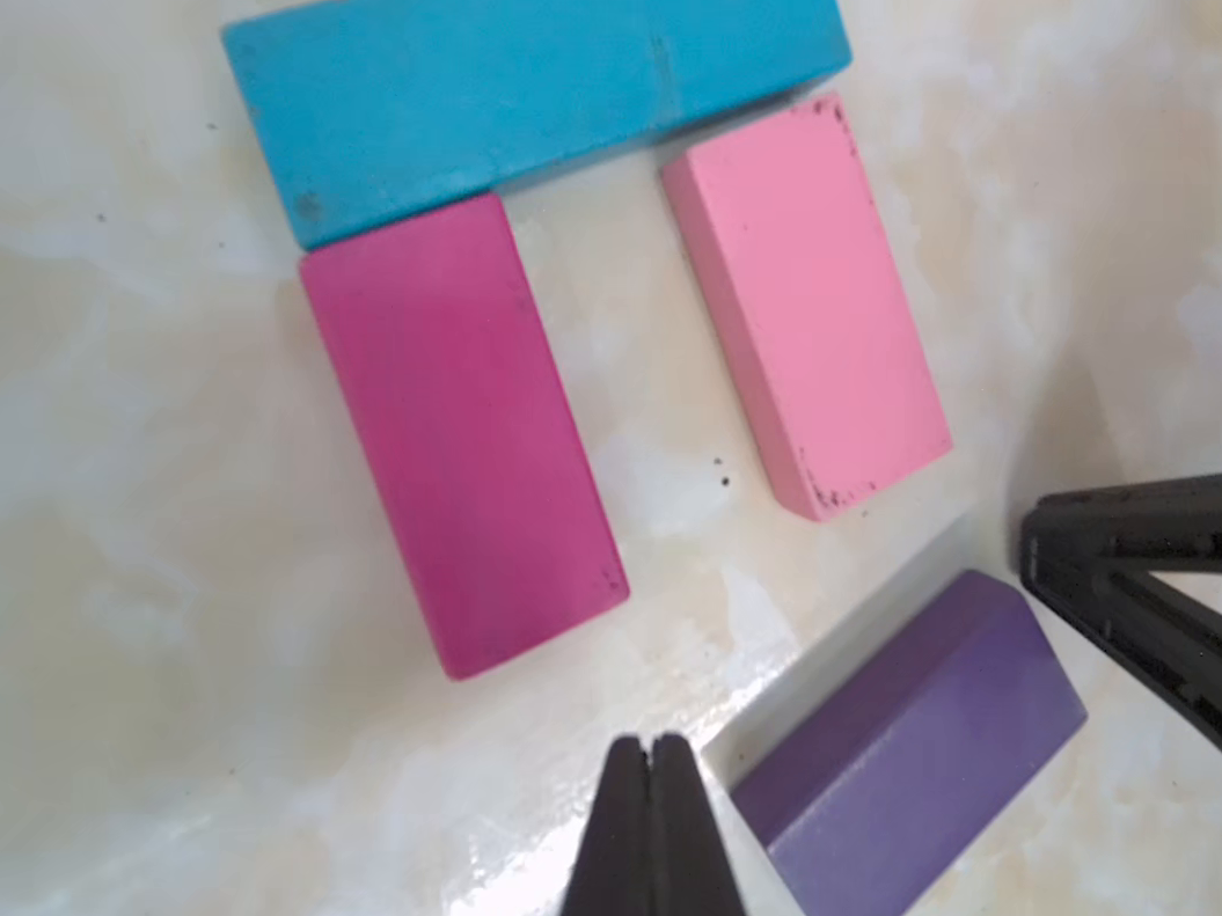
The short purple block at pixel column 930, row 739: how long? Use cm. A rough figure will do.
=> Maybe 6 centimetres.
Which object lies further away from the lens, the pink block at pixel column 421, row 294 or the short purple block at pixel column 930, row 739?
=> I'd go with the short purple block.
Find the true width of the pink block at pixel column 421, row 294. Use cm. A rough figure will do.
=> About 3 centimetres.
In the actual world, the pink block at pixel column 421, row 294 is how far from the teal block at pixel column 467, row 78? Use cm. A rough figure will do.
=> About 3 centimetres.
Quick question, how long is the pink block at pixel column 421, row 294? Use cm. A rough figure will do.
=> Roughly 6 centimetres at its longest.
